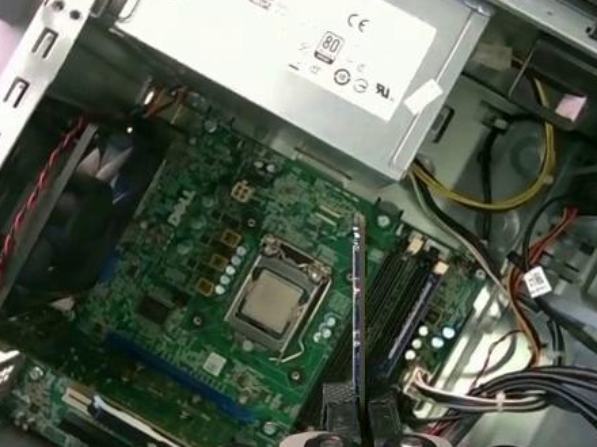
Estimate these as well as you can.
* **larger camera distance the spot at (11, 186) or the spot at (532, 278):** the spot at (532, 278)
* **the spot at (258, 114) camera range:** 26.5 centimetres
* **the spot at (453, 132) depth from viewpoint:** 35.9 centimetres
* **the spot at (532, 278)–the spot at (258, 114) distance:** 16.3 centimetres
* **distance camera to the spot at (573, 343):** 30.7 centimetres
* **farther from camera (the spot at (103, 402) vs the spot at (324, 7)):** the spot at (103, 402)
